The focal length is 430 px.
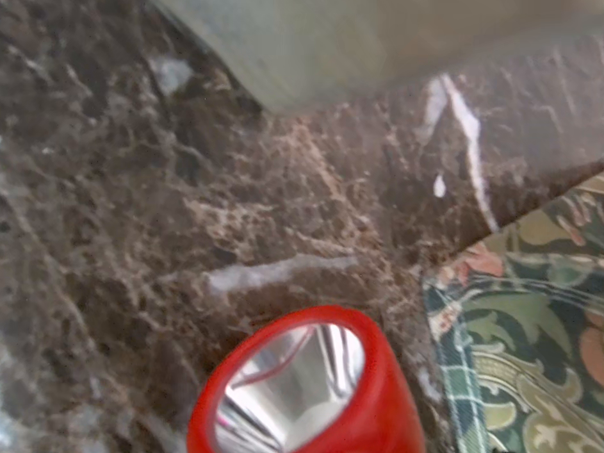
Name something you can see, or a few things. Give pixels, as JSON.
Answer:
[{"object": "red flashlight", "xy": [305, 435]}]

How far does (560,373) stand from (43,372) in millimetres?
131

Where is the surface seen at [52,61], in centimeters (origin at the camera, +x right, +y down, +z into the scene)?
(-4.8, -3.0, 8.8)

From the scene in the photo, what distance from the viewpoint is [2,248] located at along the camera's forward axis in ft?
0.285

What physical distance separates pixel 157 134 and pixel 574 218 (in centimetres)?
14.0

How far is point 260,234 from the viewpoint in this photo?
10.9 centimetres

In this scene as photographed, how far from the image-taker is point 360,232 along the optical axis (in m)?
0.122

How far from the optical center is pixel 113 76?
92mm

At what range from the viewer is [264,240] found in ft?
0.360

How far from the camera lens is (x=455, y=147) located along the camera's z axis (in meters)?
0.135

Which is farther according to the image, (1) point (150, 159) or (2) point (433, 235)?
(2) point (433, 235)

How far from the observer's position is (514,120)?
0.478ft

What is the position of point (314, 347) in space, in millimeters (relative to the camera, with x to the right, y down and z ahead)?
(3, 25, 95)

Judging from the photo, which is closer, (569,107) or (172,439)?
(172,439)

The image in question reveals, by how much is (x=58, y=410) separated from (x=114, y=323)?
2.0 centimetres

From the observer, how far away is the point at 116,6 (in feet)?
0.300

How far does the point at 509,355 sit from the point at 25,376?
0.133m

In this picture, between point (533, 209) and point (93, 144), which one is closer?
point (93, 144)
